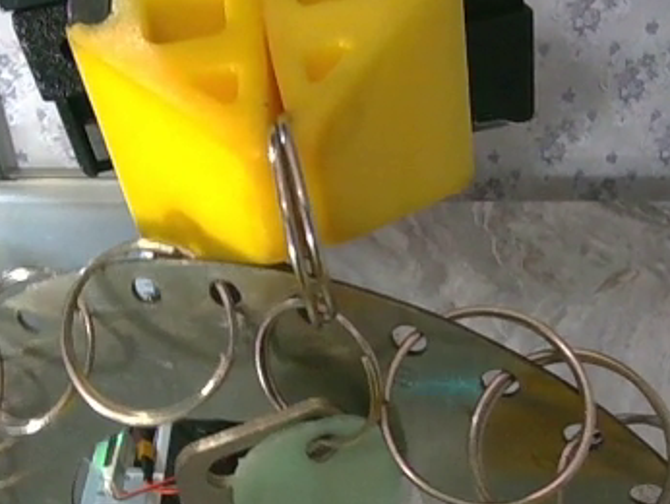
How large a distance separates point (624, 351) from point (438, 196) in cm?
50.8

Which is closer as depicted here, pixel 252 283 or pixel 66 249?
pixel 252 283

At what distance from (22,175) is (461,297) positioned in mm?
440

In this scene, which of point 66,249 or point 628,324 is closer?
point 628,324

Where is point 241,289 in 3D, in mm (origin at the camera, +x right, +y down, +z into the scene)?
(-11, 4, 85)

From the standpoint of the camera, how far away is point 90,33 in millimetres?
94

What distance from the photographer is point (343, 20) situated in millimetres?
89

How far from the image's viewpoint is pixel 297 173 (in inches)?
3.14

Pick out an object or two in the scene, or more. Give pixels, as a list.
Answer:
- thin silvery keyring [297, 239]

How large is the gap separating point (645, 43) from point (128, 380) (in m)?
0.704

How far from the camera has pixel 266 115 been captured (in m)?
0.083

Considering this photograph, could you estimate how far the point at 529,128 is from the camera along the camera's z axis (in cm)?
74.1

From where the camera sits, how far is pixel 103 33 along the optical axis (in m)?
0.093

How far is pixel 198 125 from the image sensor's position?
0.084m

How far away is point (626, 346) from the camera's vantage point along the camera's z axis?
1.861ft

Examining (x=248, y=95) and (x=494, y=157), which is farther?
(x=494, y=157)

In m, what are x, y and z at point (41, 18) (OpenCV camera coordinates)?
(-0.057, -0.045, 0.145)

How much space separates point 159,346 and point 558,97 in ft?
2.269
